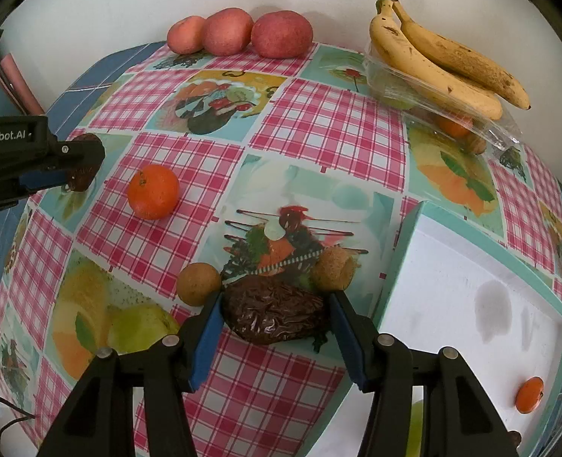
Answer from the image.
What depth would a depth sensor at the camera report for the checked tablecloth at pixel (329,124)? Measure in cm. Roughly is fine. Say it as you would aloud.
=> Eighteen centimetres
Which object lies further away from the lens, the orange tangerine at pixel (153,191) or the point at (232,160)?
=> The point at (232,160)
How far is the point at (93,111) beyond the round brown fruit at pixel (198,284) as seen from the camera? Measure in cm. Roughly is fine. Say it as you would aloud.
=> Eleven centimetres
